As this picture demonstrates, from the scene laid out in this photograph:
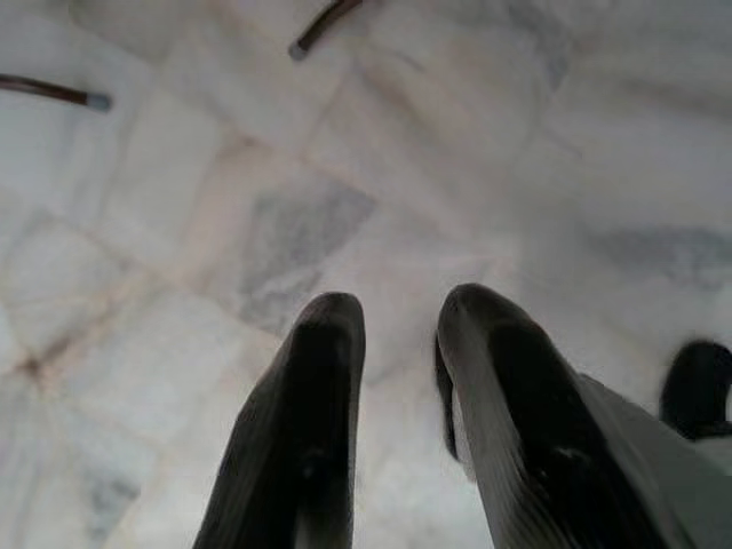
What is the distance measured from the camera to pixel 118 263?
72.9cm

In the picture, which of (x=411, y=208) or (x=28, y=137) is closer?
(x=411, y=208)

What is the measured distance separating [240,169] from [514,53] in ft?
1.422

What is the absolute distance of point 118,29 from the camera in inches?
33.10

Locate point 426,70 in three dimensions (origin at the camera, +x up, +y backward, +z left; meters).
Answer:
(0.292, -0.675, -0.082)

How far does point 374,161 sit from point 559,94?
0.277 m

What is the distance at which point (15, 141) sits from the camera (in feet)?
2.745

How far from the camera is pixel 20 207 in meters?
0.799

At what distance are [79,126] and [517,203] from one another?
0.758 metres

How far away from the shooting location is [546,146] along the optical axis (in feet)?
2.130

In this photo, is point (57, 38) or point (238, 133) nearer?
point (238, 133)

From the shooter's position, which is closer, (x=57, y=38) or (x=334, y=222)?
(x=334, y=222)

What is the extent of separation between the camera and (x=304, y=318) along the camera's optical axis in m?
0.086

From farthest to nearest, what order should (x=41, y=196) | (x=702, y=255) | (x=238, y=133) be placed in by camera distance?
1. (x=41, y=196)
2. (x=238, y=133)
3. (x=702, y=255)

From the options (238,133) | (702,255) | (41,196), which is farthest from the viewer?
(41,196)

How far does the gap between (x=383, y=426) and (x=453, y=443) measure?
99 millimetres

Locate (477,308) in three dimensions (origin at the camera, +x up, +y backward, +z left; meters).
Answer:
(-0.007, -0.084, -0.019)

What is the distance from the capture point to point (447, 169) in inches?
26.13

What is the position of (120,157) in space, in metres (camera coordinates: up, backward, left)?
(0.190, -0.772, 0.415)

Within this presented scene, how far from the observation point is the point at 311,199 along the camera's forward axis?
27.01 inches

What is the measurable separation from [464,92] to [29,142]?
0.768m

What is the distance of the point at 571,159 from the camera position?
64.5 centimetres

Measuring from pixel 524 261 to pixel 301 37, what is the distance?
0.448 metres
